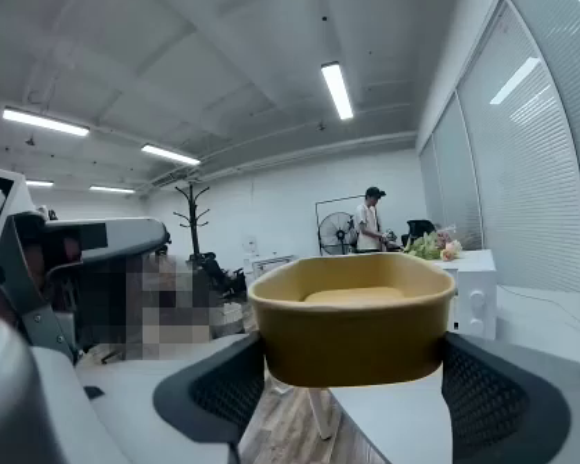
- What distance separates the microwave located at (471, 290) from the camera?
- roughly 41.7 cm
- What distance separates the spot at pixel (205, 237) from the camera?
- roughly 635.0 cm
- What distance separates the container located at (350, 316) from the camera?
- roughly 6.6 cm
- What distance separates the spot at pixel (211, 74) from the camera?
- roughly 320.6 cm
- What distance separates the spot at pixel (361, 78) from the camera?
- roughly 317.8 cm
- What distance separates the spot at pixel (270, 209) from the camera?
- roughly 537.8 cm
